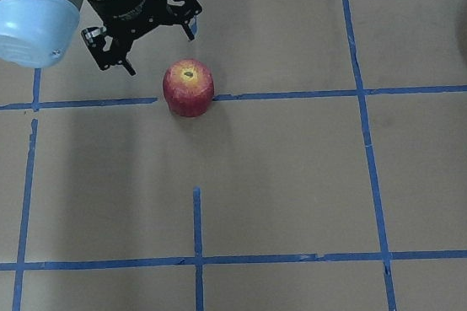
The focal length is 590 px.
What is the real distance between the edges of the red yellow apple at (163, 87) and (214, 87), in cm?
7.3
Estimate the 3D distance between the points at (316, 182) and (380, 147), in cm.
10.7
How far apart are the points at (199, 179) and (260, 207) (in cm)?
9.3
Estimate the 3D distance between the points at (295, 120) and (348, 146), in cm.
8.3
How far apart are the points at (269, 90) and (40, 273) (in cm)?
41.5
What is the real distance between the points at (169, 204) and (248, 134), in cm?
15.4
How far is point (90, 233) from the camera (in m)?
0.806
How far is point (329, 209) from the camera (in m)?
0.802
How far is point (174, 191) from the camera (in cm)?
82.8
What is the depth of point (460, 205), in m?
0.798
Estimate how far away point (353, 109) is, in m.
0.863
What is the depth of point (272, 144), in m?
0.847
